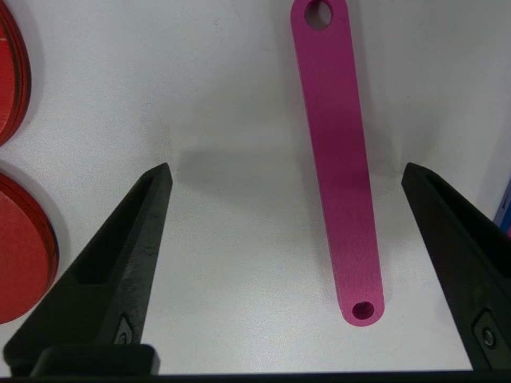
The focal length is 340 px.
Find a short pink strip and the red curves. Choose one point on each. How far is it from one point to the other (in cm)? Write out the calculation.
Short pink strip: pixel (341, 175), depth ≈ 12.2 cm
Red curves: pixel (23, 250), depth ≈ 13.2 cm
Gap across the image ≈ 12.5 cm
Depth gap = 13.2 - 12.2 = 1.0 cm
Distance = sqrt(gap across the image^2 + depth gap^2) = sqrt(12.5^2 + 1.0^2) = 12.5 cm
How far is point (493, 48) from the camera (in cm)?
11.4
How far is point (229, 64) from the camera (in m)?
0.116
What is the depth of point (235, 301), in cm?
14.8
